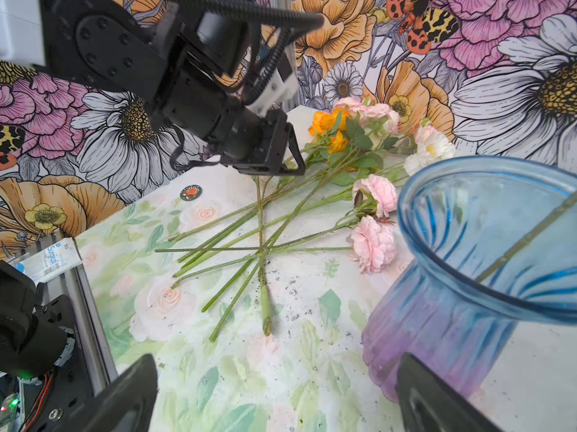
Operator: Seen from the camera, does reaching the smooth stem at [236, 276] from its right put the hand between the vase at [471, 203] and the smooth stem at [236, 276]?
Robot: yes
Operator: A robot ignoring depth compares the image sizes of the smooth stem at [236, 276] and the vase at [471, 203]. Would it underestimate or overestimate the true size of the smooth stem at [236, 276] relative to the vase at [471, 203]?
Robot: underestimate
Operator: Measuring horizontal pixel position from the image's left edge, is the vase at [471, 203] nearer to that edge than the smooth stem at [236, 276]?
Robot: no
